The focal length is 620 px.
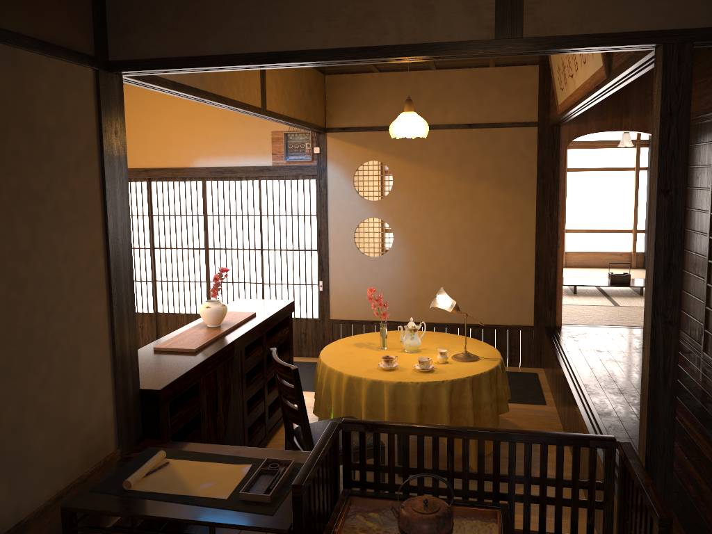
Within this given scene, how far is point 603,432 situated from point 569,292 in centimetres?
463

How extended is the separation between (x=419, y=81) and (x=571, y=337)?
2916 millimetres

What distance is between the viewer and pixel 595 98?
151 inches

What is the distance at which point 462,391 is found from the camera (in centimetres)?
393

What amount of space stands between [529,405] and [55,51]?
4.48 metres

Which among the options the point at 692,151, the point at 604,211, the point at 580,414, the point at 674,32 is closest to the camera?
the point at 674,32

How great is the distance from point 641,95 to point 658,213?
4078 mm

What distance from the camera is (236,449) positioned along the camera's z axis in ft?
8.98

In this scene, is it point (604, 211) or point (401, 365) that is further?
point (604, 211)

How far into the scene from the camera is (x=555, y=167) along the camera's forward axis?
239 inches

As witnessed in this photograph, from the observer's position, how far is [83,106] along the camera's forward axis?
2549mm

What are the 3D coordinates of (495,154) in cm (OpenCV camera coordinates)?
(140, -95, 618)

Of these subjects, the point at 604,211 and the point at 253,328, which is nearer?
the point at 253,328

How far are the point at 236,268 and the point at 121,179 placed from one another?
20.4 feet

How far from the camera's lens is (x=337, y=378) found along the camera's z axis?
4104 mm

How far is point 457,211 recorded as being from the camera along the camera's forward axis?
6.31 meters

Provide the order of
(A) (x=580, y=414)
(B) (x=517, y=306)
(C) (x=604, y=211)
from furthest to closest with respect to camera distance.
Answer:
(C) (x=604, y=211) > (B) (x=517, y=306) > (A) (x=580, y=414)

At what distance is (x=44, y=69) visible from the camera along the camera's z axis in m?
2.32

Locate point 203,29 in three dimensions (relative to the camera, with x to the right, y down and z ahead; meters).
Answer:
(-0.64, -0.93, 2.60)

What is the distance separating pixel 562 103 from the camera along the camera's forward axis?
4.88 meters

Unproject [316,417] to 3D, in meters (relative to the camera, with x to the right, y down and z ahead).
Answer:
(-0.33, 1.39, 5.10)

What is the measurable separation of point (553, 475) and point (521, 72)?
3787 millimetres

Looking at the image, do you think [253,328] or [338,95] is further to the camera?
[338,95]
